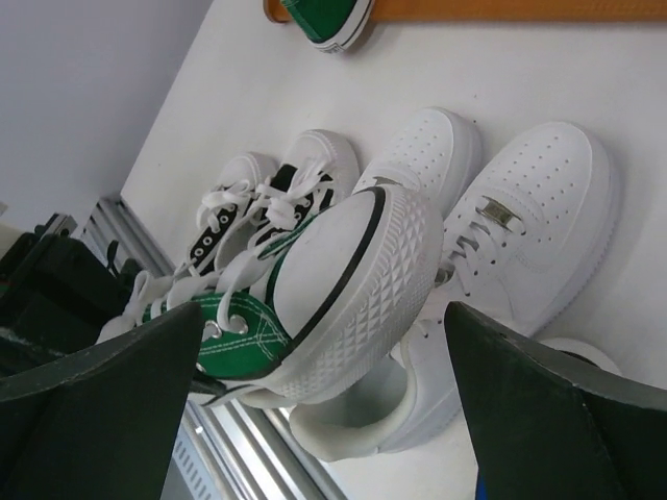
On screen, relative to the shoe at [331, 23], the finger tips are lower.
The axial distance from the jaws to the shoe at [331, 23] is 35.9 cm.
